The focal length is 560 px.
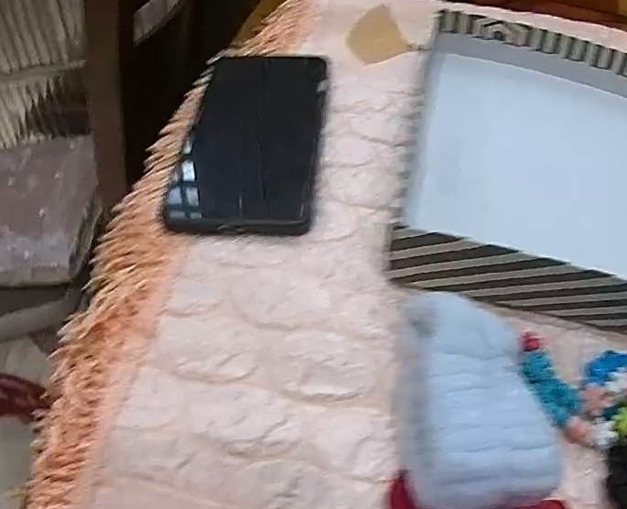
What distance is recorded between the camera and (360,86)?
35.6 centimetres

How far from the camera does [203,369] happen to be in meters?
0.224

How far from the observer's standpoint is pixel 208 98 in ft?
1.112

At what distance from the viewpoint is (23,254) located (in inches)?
25.44

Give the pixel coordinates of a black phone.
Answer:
(252, 142)

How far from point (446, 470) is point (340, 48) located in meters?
0.311

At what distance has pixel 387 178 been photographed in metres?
0.297

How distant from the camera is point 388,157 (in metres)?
0.309

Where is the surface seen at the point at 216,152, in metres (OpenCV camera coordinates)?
(-0.053, -0.057, 0.304)

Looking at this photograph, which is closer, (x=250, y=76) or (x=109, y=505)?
(x=109, y=505)

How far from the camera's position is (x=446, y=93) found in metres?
0.351

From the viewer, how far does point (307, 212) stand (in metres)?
0.272

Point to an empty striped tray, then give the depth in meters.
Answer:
(549, 288), 0.223 meters

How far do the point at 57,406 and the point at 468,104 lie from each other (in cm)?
28.8

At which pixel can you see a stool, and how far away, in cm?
(18, 219), 68.4 cm

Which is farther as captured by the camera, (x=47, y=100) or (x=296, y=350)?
(x=47, y=100)

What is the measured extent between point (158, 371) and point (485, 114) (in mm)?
245

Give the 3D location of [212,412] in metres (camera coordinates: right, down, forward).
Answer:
(-0.040, 0.060, 0.212)

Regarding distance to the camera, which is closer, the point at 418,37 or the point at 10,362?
the point at 418,37

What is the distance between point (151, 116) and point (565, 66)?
36.2 centimetres
